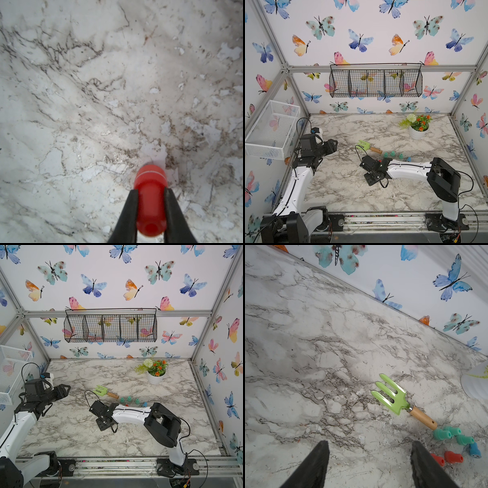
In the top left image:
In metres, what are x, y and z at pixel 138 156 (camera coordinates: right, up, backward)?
(0.015, -0.027, -0.114)

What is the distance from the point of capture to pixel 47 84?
128 millimetres

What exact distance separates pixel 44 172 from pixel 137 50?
13.1cm

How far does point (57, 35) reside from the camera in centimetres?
11.9

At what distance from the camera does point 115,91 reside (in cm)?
11.2

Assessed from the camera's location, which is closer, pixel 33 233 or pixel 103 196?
pixel 103 196

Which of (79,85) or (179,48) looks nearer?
(179,48)

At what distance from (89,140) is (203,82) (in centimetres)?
10.2

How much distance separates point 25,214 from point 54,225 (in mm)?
32

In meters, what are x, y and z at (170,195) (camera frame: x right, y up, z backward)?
(0.031, -0.043, -0.081)

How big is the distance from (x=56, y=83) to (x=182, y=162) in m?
0.12

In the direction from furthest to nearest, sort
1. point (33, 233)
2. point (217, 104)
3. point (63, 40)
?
point (33, 233) → point (63, 40) → point (217, 104)

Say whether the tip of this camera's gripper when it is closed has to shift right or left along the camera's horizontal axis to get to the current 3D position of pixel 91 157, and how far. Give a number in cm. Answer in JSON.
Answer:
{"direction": "left", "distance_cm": 4.4}

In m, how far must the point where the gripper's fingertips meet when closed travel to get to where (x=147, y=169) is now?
0.02

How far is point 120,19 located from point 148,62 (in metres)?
0.04

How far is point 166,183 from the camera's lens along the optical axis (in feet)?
0.31

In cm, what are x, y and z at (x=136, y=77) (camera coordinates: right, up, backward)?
(1.2, 3.2, -10.5)

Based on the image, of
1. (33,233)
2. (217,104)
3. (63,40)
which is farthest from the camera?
(33,233)

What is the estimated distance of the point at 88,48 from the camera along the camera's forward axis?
0.372ft

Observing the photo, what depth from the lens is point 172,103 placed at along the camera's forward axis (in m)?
0.10

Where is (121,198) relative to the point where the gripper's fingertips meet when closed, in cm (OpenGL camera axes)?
(-1.8, -1.4, -3.0)

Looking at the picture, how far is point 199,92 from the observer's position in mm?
93

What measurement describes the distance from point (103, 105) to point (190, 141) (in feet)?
0.25

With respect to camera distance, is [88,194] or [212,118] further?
[88,194]

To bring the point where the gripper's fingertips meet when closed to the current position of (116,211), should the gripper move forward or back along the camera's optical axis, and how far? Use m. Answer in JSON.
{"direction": "forward", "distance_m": 0.034}

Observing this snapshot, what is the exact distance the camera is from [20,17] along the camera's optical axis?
127 millimetres

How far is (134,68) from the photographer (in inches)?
4.12
